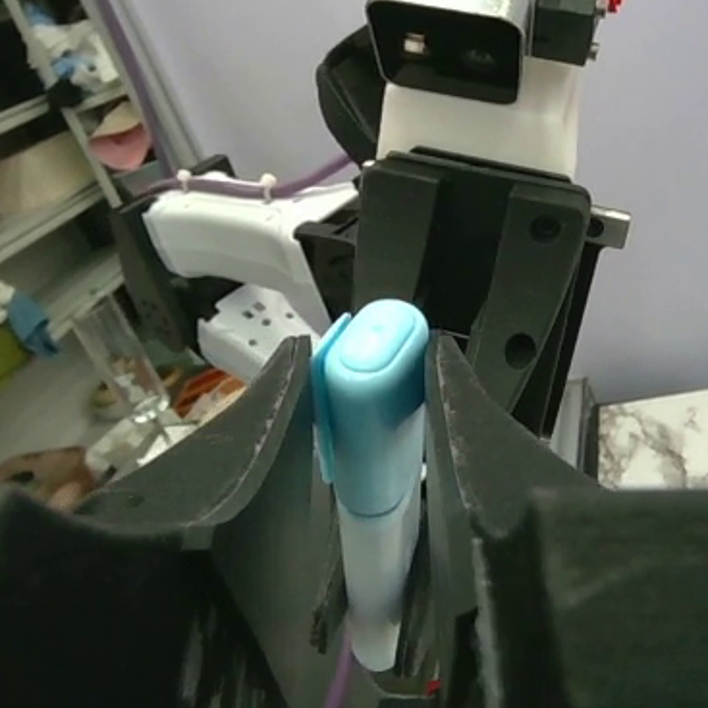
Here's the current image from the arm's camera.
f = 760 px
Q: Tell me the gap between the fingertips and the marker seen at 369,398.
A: Roughly 0.025 m.
